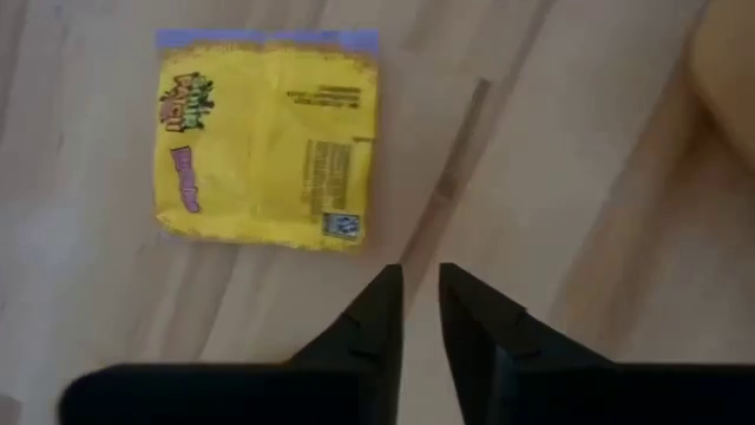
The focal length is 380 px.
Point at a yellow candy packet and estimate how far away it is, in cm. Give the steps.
Pixel: (268, 93)
Edges: (157, 139), (374, 139)
Apparent size = 374 - 157 = 217 px
Real size ≈ 7.9 cm
Distance from the camera = focal length · real size / apparent size = 380 · 7.9 / 217 = 13.8 cm
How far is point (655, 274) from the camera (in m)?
0.126
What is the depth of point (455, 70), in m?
0.128
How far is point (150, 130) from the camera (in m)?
0.147
